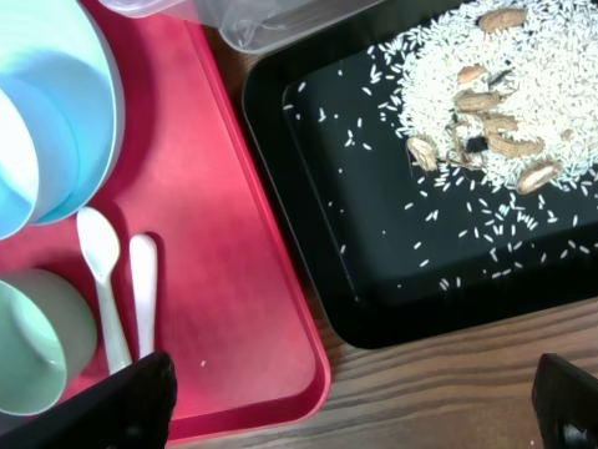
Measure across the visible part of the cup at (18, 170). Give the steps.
Actual size ≈ 10.2 cm
Edge pixels: (18, 80), (18, 230)
Size in the image = 230 - 80 = 150 px
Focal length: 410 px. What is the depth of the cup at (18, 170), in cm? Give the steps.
Depth = focal length × actual size / size in the image = 410 × 10.2 / 150 = 27.9 cm
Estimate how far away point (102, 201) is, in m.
0.304
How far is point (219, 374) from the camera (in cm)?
32.6
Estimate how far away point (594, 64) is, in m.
0.224
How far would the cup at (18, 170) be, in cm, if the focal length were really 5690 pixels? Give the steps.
Depth = focal length × actual size / size in the image = 5690 × 10.2 / 150 = 386.9 cm
